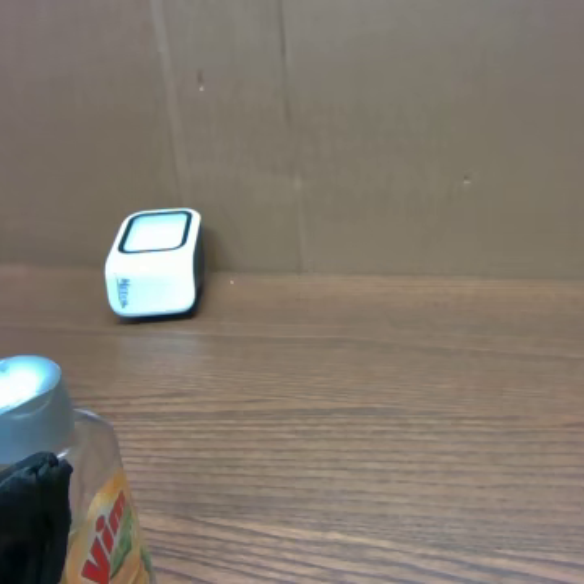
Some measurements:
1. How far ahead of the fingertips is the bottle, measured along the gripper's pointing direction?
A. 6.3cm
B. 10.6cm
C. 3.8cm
A. 6.3cm
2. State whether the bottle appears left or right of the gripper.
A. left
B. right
A. left
